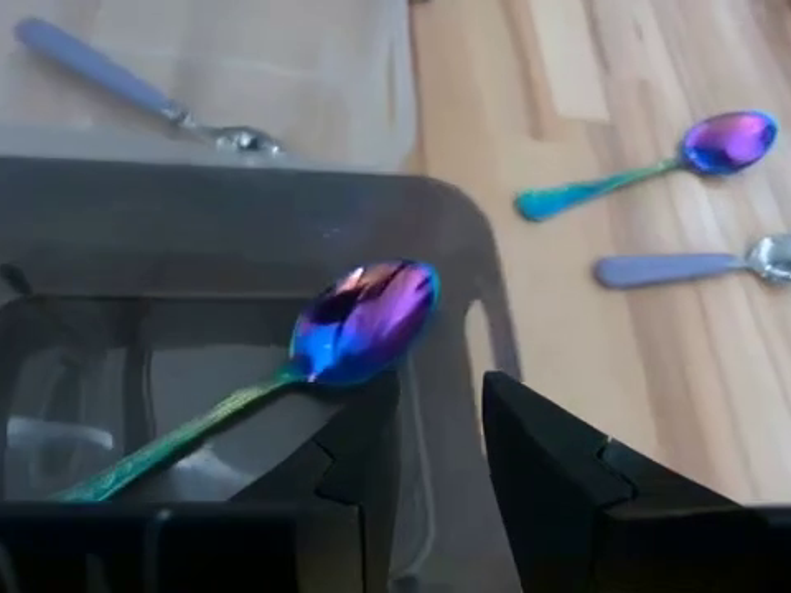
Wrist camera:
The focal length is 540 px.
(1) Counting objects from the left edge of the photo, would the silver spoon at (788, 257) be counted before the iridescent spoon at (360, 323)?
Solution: No.
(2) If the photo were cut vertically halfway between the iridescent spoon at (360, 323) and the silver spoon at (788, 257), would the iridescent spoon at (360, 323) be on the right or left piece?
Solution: Left.
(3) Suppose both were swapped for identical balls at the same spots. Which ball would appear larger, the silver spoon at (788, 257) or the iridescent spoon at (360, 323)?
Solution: The iridescent spoon.
